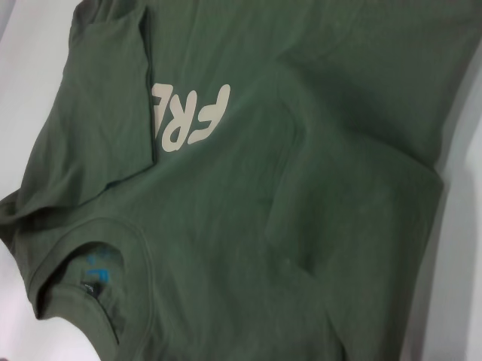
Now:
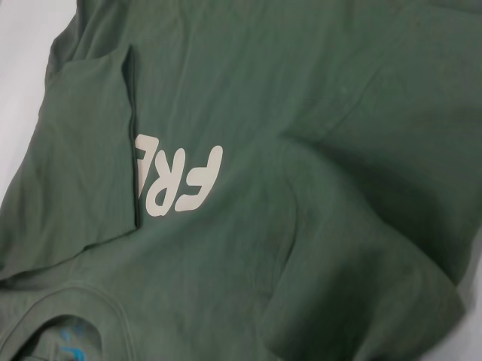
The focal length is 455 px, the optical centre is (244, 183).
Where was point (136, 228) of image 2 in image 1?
[153, 163]
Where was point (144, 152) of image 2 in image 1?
[159, 98]
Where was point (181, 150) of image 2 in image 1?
[193, 92]
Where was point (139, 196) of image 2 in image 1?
[156, 137]
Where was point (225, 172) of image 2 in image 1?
[232, 106]
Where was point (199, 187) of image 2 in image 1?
[209, 122]
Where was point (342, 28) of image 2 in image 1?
out of view
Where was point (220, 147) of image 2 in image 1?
[228, 86]
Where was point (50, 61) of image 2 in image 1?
[74, 24]
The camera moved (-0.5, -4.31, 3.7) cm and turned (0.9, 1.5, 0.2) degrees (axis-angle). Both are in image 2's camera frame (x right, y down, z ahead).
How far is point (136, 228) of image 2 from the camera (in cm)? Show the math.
Match in image 1: (153, 163)
Lens distortion: small
Corrected for the turn = (153, 163) rotated by (-0.9, -1.5, -0.2) degrees = (141, 170)
Disparity in y = 170 - 228 = -58 px
Pixels from centre = 170 - 183 = -13 px
Depth = (focal length × move down - pixels from centre × move ahead) / disparity = (455 × (-4.31) - (-13) × 3.7) / (-58) = (-1961.05 - (-48.1)) / (-58) = -1912.95 / (-58) = 33.0 cm
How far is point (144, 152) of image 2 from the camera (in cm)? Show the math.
Match in image 1: (159, 98)
Lens distortion: small
Corrected for the turn = (159, 98) rotated by (-0.9, -1.5, -0.2) degrees = (147, 105)
Disparity in y = 105 - 152 = -47 px
Pixels from centre = 105 - 183 = -78 px
Depth = (focal length × move down - pixels from centre × move ahead) / disparity = (455 × (-4.31) - (-78) × 3.7) / (-47) = (-1961.05 - (-288.6)) / (-47) = -1672.45 / (-47) = 35.6 cm
